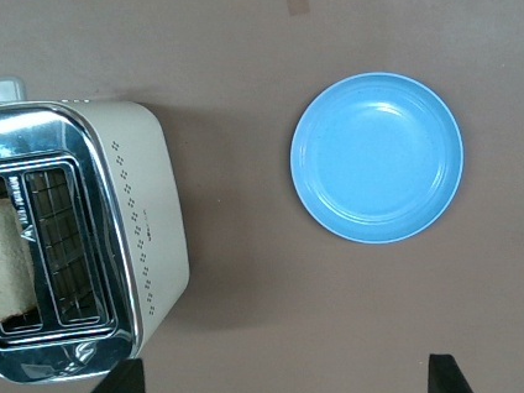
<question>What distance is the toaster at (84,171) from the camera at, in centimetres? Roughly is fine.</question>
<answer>Around 40 centimetres.</answer>
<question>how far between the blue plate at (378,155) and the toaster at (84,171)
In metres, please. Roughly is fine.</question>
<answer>Around 0.32 metres.</answer>
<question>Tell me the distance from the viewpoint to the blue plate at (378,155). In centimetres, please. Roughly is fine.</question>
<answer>Around 57 centimetres.</answer>
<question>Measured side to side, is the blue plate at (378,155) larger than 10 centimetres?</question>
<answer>Yes.</answer>
